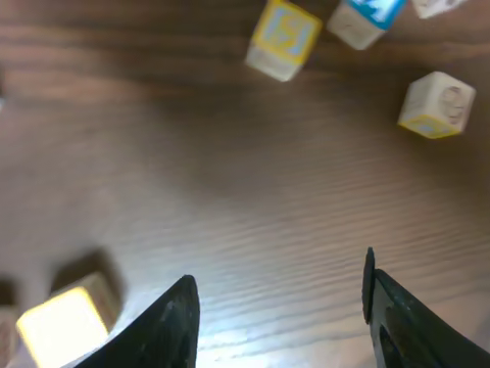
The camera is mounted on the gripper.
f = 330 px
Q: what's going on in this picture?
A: a gripper with black fingers is over a dark, shiny wood-like surface with several small coloured blocks scattered around the edges.
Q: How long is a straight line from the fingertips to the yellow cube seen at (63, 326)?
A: about 0.123 m
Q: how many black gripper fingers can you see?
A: there are two.
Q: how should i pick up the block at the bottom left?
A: grip it gently by opposite sides
